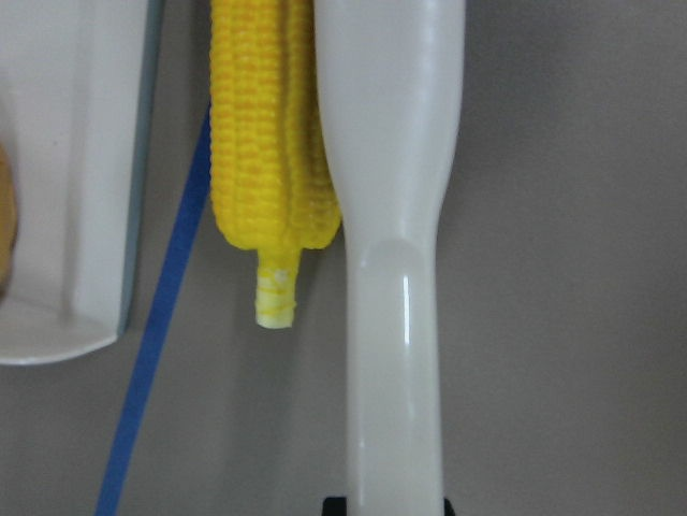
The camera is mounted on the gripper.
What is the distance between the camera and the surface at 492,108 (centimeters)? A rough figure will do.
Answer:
about 20 centimeters
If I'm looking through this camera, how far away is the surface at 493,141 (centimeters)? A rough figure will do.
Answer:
about 20 centimeters
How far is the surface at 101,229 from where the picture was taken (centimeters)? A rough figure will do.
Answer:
about 21 centimeters
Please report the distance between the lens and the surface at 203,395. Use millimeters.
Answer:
about 228 millimeters
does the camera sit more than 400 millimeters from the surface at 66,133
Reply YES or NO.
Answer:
NO
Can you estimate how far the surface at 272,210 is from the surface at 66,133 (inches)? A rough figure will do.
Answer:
about 4 inches
